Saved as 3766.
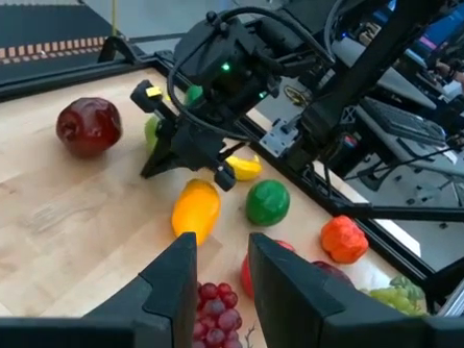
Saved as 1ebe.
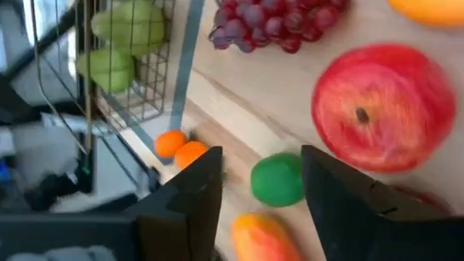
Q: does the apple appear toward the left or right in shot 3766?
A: left
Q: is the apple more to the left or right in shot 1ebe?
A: right
